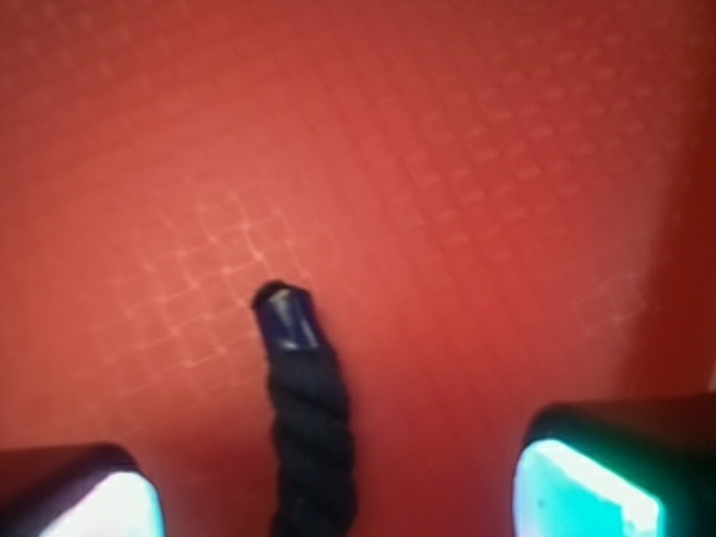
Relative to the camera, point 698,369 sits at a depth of 0.112 m.
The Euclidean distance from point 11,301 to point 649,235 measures 0.161 m.
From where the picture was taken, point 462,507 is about 0.111 m away.
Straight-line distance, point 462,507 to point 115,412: 0.085 m.
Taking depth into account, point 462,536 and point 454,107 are 0.106 m apart.
